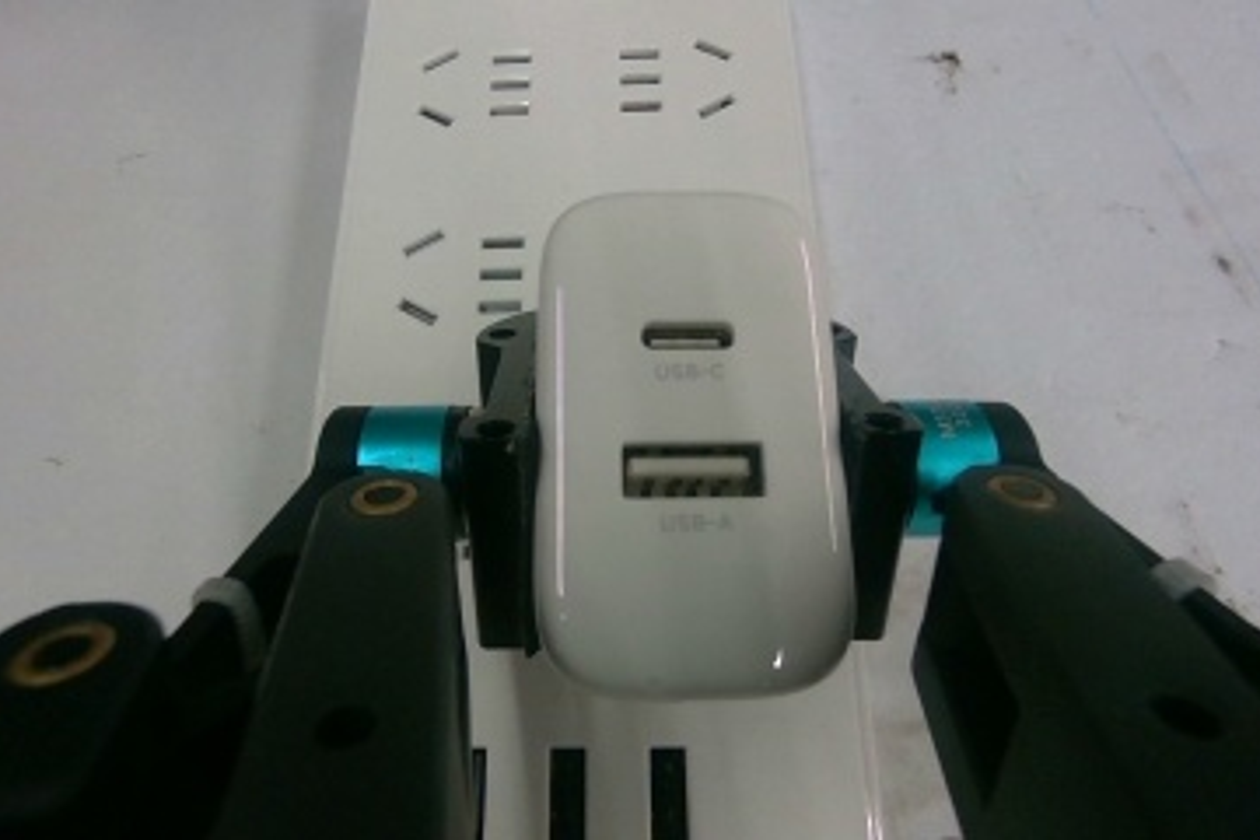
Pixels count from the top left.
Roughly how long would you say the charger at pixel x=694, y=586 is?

2.4 inches

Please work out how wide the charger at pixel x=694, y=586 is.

1.3 inches

